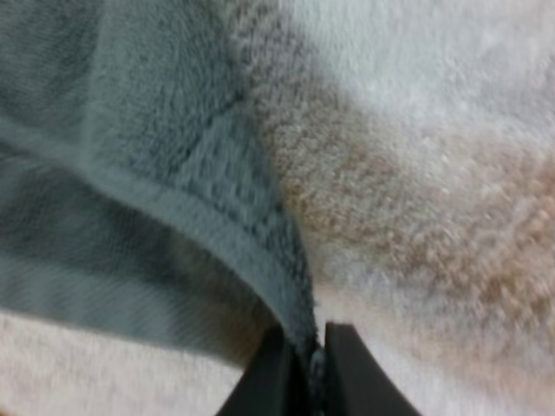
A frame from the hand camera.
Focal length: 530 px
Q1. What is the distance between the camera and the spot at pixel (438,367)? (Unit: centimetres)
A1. 19.5 centimetres

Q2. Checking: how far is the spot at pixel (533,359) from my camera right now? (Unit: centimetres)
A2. 18.1 centimetres

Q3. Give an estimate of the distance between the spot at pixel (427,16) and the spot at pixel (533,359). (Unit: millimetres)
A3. 121 millimetres

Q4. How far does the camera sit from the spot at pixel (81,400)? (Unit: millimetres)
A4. 269 millimetres

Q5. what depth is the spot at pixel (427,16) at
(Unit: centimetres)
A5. 17.7 centimetres

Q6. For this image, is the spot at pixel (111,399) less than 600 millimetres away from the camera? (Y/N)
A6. Y

